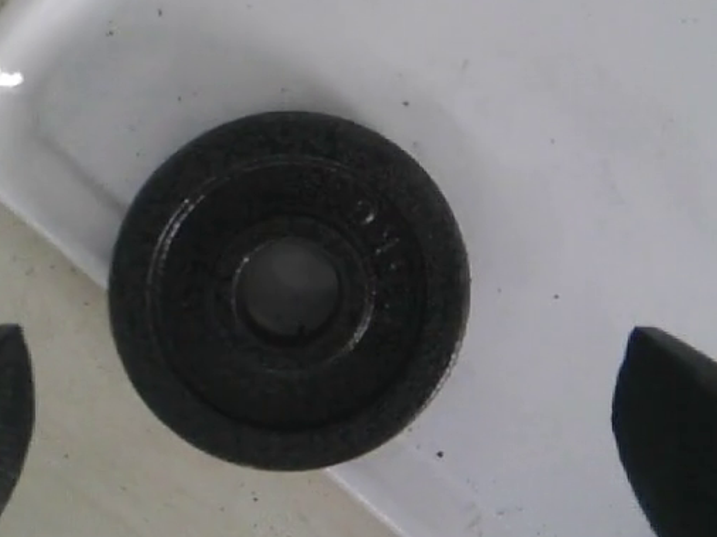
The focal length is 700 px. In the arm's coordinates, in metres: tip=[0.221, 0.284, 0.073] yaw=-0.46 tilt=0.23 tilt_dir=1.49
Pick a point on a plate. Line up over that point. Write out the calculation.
Plate: pixel (288, 289)
Going straight down, the gripper lands at: (348, 279)
Gap right in the image: about -0.017 m
Gap up in the image: about -0.006 m
Image right, in the arm's axes = (cos(yaw), sin(yaw)) = (cos(-0.46), sin(-0.46)) = (0.896, -0.444)
Image up, in the arm's axes = (-sin(yaw), cos(yaw)) = (0.444, 0.896)
Move = gap right * image right + gap up * image up = -0.017 * (0.896, -0.444) + (-0.006) * (0.444, 0.896) = (-0.018, 0.002) m
Goal = tip + move = (0.221, 0.284) + (-0.018, 0.002) = (0.203, 0.286) m
Length of the move = sqrt((-0.018)^2 + 0.002^2) = 0.018 m
Lined up before moving (within 0.02 m)? 0.018 < 0.02, so yes
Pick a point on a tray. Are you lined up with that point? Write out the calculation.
Tray: pixel (564, 63)
Going straight down, the gripper lands at: (348, 279)
Gap right in the image: about 0.056 m
Gap up in the image: about 0.057 m
Image right, in the arm's axes = (cos(yaw), sin(yaw)) = (cos(-0.46), sin(-0.46)) = (0.896, -0.444)
Image up, in the arm's axes = (-sin(yaw), cos(yaw)) = (0.444, 0.896)
Move = gap right * image right + gap up * image up = 0.056 * (0.896, -0.444) + 0.057 * (0.444, 0.896) = (0.075, 0.026) m
Goal = tip + move = (0.221, 0.284) + (0.075, 0.026) = (0.296, 0.310) m
Length of the move = sqrt(0.075^2 + 0.026^2) = 0.079 m
Lined up (within 0.02 m)? 0.079 >= 0.02, so no
